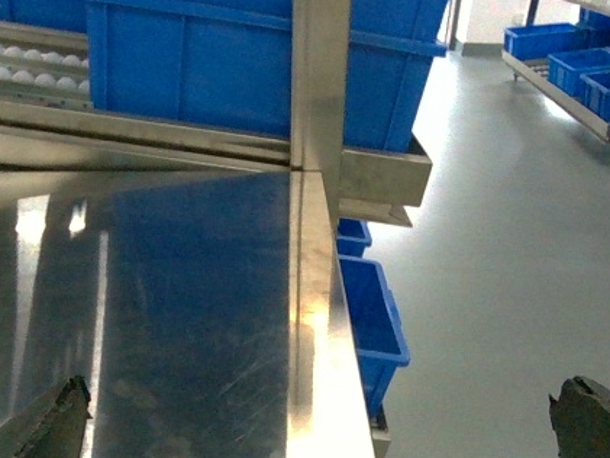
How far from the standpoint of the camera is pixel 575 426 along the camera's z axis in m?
0.09

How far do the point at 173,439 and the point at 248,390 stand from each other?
64mm

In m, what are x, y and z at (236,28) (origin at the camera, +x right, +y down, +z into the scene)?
(-0.088, -0.257, 0.753)

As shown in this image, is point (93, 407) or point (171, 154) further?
point (171, 154)

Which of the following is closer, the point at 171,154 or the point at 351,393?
the point at 351,393

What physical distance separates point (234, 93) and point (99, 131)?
0.19 meters

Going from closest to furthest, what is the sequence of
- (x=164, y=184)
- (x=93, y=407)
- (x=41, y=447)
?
(x=41, y=447) < (x=93, y=407) < (x=164, y=184)

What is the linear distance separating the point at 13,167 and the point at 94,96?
14.9 centimetres

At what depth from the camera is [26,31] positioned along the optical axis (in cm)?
112.6

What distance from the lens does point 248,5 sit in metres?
0.74

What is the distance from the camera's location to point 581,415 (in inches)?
3.60

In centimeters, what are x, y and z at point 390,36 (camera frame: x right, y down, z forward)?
(10.8, -24.5, 76.3)

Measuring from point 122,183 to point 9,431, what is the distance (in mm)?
653

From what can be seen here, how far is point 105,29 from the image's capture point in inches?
29.81

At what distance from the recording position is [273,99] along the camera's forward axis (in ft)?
2.61

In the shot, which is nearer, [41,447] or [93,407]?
[41,447]

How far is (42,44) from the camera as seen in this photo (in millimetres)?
1127

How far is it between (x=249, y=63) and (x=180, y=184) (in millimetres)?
196

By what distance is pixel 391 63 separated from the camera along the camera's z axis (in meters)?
0.78

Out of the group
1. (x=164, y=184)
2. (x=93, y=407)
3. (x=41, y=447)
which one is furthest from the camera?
(x=164, y=184)

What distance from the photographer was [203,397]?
382 mm

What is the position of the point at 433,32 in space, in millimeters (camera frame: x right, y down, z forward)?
(159, -244, 746)

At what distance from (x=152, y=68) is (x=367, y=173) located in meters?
0.33
